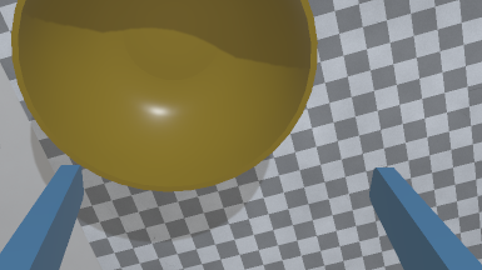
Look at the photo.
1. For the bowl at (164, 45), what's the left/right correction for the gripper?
0.028 m left
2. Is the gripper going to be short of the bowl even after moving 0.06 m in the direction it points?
yes
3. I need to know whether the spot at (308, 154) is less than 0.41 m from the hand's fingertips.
yes
